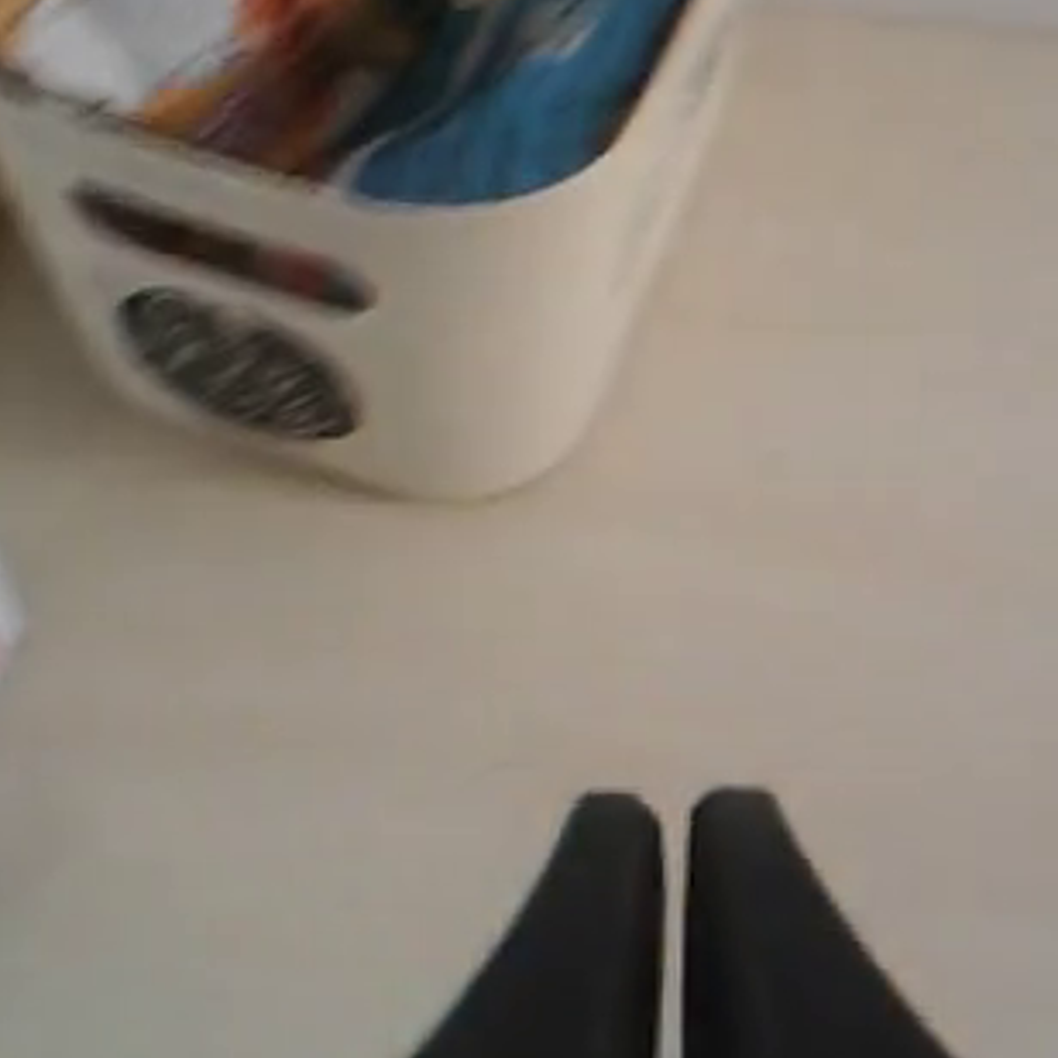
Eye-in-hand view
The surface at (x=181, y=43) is 12 cm above the work surface.
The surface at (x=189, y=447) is 0 cm above the work surface.
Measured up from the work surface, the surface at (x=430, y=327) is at 10 cm.
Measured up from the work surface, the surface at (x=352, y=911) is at 0 cm.
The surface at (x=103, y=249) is 9 cm above the work surface.
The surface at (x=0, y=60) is 13 cm above the work surface.
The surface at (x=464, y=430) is 5 cm above the work surface.
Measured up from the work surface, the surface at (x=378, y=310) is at 10 cm.
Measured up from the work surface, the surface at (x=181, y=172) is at 14 cm.
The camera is 42 cm above the work surface.
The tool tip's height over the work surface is 30 cm.
